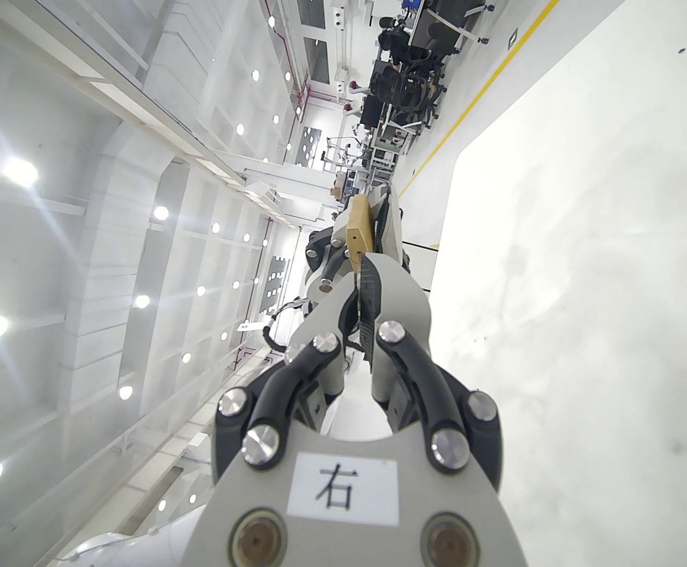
### The spot at (612, 302) — depth (inches)? A rough figure will do.
Estimated at 7 inches.

### Report the depth value at the key @ (354, 291). Give it in inches. A rough figure will do.
Looks like 4 inches.

### Work out how far the key @ (354, 291) is from the spot at (612, 302). Give it in inches. A rough figure will do.
Close to 8 inches.

### the spot at (438, 28) or the spot at (570, 125) nearer to camera
The spot at (570, 125) is the nearer one.

### What's the depth to the spot at (105, 169) (inches)? A rough figure will do.
The spot at (105, 169) sits about 114 inches away.

### Determine the distance from the spot at (105, 169) to the spot at (565, 154). Give it in inches. A rough figure will do.
Around 165 inches.

